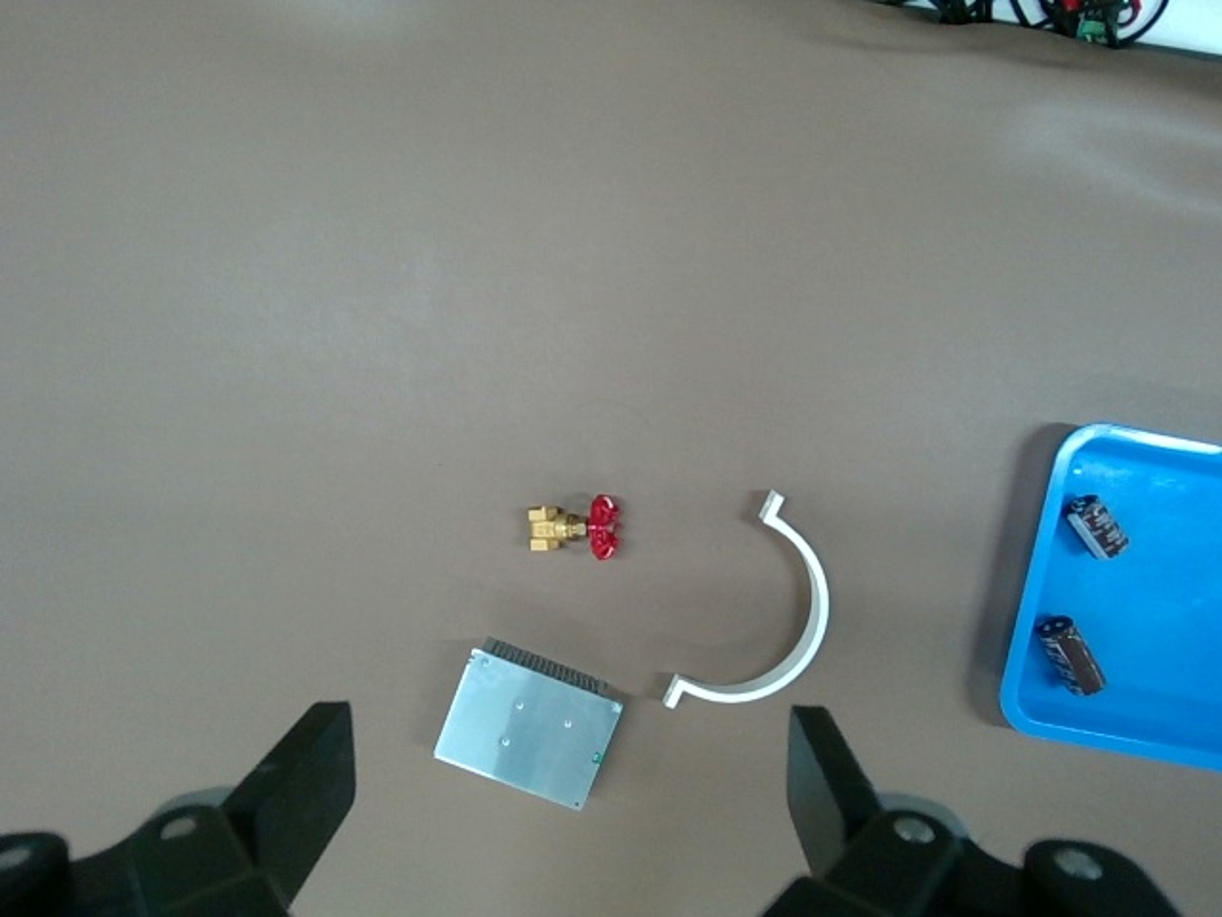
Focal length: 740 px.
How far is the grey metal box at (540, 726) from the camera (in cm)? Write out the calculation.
Real size ≈ 12.8 cm
Edges: (457, 695), (605, 751)
Size in the image = sqrt((605 - 457)^2 + (751 - 695)^2) = 158 px
Depth = focal length * real size / size in the image = 740 * 12.8 / 158 = 59.9 cm
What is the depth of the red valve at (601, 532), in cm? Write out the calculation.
Real size ≈ 5.0 cm
Edges: (600, 559), (604, 496)
Size in the image = sqrt((604 - 600)^2 + (559 - 496)^2) = 63 px
Depth = focal length * real size / size in the image = 740 * 5.0 / 63 = 58.7 cm
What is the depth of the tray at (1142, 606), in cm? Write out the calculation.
Real size ≈ 25.9 cm
Edges: (1107, 747), (1165, 436)
Size in the image = sqrt((1165 - 1107)^2 + (747 - 436)^2) = 316 px
Depth = focal length * real size / size in the image = 740 * 25.9 / 316 = 60.7 cm
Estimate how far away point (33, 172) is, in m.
0.600
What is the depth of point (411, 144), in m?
0.600
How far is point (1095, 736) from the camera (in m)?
0.603
